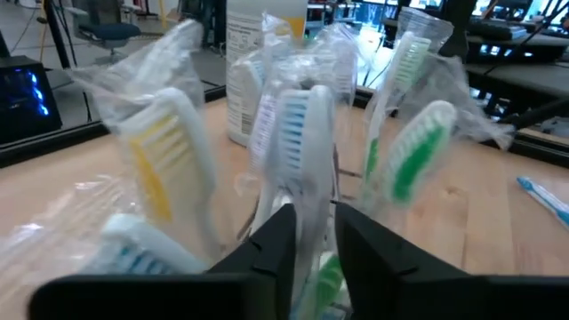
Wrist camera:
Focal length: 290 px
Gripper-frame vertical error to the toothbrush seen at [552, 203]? Down by 12.3 centimeters
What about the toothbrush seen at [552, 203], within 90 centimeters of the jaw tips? Yes
